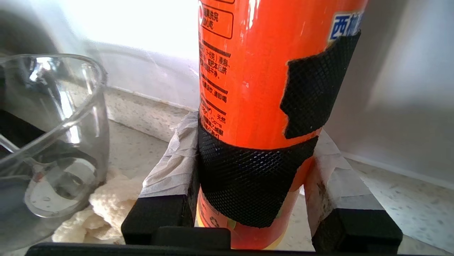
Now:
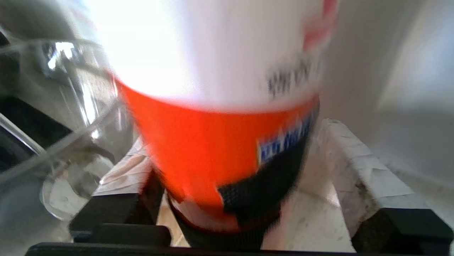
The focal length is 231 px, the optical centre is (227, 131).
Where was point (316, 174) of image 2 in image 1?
hidden
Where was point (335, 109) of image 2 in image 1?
hidden
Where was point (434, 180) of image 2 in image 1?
[375, 166]
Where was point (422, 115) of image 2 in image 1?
[357, 109]
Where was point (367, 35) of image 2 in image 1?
hidden
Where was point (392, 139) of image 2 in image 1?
[337, 132]
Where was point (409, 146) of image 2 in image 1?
[351, 137]
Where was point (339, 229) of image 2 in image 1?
[296, 215]
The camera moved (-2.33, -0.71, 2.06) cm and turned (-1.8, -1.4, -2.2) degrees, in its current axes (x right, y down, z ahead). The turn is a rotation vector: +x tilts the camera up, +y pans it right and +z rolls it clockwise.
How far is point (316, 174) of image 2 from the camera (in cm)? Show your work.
Same point in image 1: hidden, so can't triangulate
Depth ~ 20.4 cm
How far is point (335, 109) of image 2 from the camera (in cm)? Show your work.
Same point in image 1: hidden, so can't triangulate
Depth ~ 17.3 cm
